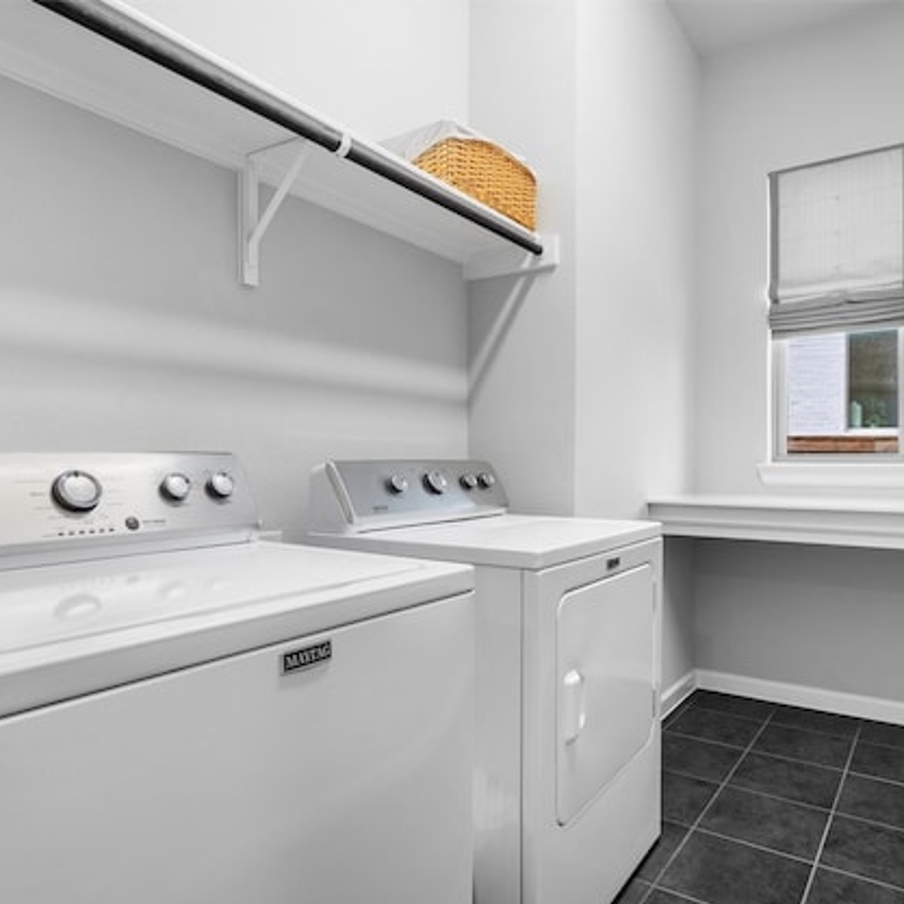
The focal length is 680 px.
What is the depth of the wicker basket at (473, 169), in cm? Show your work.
Edge pixels: (391, 139), (538, 223)
Real span ≈ 45.7 cm
Span in pixels = √((538 - 391)² + (223 - 139)²) = 169 px
Depth = focal length × real span / span in pixels = 680 × 45.7 / 169 = 183.9 cm
